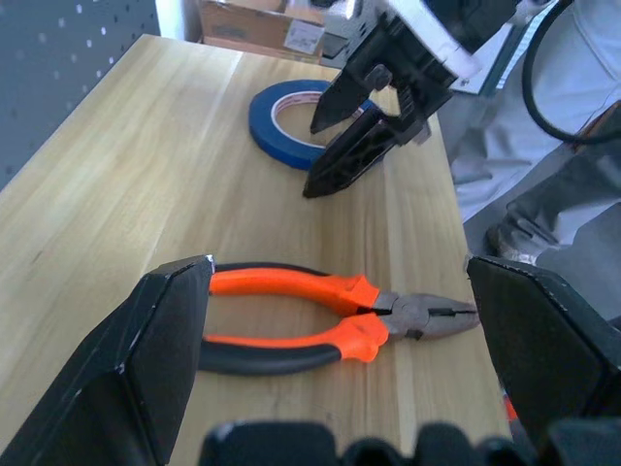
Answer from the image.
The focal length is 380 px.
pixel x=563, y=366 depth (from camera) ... 6.7 cm
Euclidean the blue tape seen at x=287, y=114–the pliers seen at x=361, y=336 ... 21.5 cm
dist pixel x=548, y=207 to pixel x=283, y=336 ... 95.3 cm
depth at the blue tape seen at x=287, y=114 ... 32.8 cm
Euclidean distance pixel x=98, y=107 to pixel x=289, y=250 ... 20.4 cm
